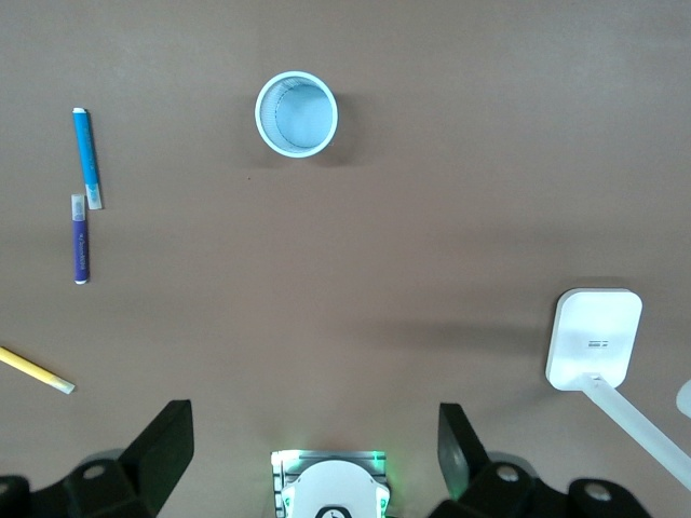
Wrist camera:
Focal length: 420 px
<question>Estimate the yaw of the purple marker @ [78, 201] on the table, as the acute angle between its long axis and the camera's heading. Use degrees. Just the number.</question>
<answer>5</answer>
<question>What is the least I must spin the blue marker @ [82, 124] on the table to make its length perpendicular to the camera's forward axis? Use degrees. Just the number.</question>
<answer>88</answer>
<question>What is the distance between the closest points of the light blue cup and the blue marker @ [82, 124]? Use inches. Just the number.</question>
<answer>10</answer>
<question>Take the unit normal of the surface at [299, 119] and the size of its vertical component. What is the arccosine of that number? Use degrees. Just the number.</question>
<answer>1</answer>
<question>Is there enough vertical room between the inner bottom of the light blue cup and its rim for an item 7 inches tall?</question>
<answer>No</answer>
